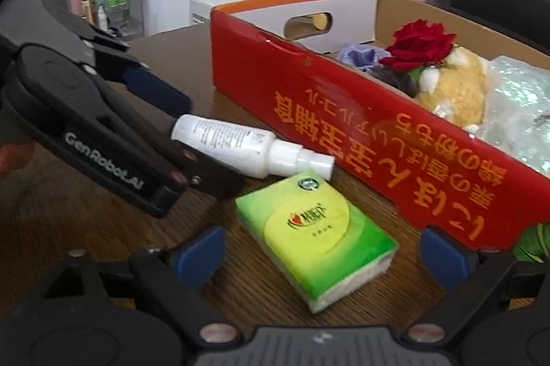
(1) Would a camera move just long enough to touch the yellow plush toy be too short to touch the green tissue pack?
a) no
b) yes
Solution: a
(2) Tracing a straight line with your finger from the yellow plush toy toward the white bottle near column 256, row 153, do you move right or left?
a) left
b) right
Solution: a
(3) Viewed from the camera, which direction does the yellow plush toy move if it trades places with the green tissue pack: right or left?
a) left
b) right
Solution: a
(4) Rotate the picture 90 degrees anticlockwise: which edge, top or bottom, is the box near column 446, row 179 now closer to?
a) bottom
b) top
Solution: b
